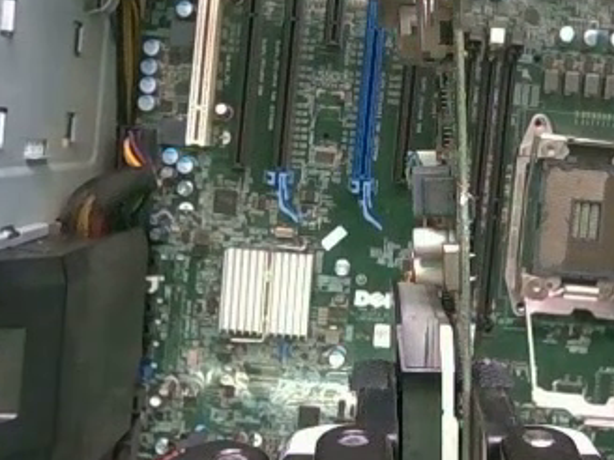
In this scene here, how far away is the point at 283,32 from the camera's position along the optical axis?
363mm

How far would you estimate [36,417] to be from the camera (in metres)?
0.269

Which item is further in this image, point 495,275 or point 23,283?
point 495,275

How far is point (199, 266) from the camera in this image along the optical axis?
0.381 m

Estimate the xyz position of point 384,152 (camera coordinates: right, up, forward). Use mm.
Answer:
(39, 39, 367)

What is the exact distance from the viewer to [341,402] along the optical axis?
38.3 centimetres

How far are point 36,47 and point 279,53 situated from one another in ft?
0.403

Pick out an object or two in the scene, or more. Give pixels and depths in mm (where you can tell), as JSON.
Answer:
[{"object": "motherboard", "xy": [287, 202], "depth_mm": 374}, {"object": "gpu", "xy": [457, 240]}]

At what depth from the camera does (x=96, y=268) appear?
0.973 feet

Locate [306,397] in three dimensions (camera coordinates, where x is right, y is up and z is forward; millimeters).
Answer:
(0, -84, 384)

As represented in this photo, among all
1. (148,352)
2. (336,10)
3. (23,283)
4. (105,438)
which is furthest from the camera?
(148,352)

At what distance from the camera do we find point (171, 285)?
38.3 centimetres

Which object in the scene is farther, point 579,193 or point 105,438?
point 579,193

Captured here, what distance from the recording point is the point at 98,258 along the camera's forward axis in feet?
0.979

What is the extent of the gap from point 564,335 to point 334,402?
0.122 meters

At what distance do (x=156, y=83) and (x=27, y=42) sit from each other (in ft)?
0.329

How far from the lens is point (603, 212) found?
36.0 centimetres

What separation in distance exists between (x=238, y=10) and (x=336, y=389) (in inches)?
7.73
